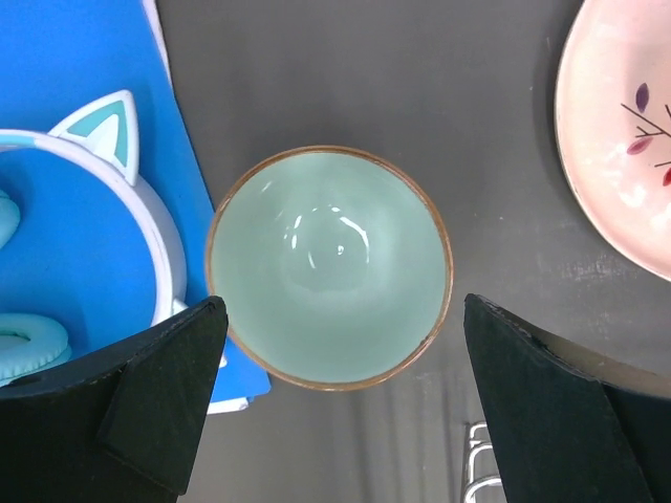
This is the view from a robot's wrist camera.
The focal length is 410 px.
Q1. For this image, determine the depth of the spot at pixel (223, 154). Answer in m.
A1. Close to 0.254m.

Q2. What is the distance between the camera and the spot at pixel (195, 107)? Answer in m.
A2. It's 0.250m away.

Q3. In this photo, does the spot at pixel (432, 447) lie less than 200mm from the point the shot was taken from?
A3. No.

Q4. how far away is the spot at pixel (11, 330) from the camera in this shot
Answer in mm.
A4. 272mm from the camera.

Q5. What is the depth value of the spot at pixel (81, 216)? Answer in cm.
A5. 27.0cm, roughly.

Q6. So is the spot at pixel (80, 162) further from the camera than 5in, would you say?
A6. Yes.

